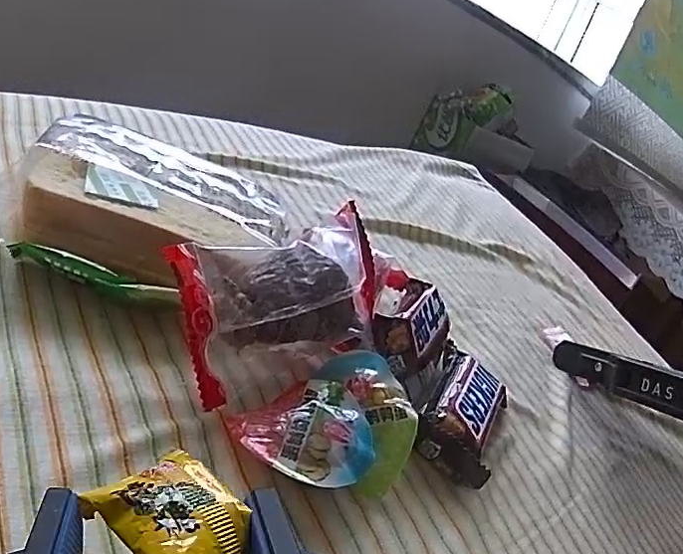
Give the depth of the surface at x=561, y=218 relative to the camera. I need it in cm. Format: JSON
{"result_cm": 102.1}
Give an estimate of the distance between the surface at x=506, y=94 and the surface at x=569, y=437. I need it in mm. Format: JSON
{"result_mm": 880}
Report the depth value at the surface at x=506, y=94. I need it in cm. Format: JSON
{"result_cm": 105.0}
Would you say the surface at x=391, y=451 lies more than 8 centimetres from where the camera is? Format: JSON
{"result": true}
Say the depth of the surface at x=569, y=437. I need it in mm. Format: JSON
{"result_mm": 289}
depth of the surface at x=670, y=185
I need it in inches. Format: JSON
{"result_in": 63.3}
